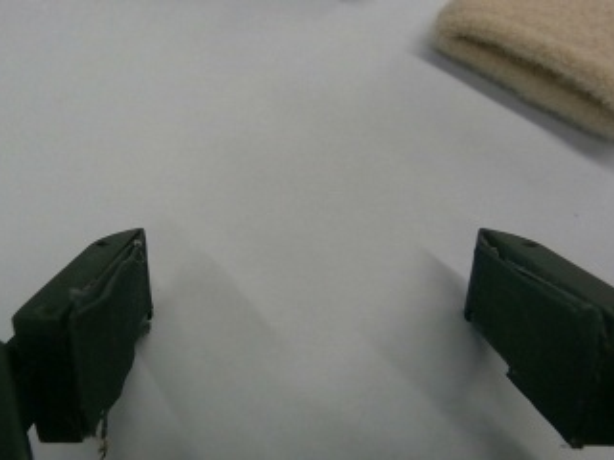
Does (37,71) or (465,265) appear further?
(37,71)

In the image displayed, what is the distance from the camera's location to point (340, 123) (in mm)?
134

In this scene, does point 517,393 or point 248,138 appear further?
point 248,138

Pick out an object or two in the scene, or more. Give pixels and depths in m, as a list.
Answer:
- beige cuff (559, 58): 0.124 m

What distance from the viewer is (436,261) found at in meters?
0.112

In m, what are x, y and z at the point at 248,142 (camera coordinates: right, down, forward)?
(-0.018, -0.027, 0.128)

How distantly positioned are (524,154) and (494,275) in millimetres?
64

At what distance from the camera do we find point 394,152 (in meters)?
0.129

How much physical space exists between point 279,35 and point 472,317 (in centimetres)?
11.7

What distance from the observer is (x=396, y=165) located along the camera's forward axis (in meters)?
0.126

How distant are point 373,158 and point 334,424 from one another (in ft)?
0.245

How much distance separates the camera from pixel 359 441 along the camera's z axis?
0.091 meters

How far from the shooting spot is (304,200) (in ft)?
0.391

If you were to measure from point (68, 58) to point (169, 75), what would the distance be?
0.040 meters

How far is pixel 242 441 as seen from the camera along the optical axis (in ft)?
0.293

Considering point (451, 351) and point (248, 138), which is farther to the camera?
point (248, 138)

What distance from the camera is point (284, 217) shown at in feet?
0.382

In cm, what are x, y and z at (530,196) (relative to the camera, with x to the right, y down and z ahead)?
(6.3, -1.0, 12.4)
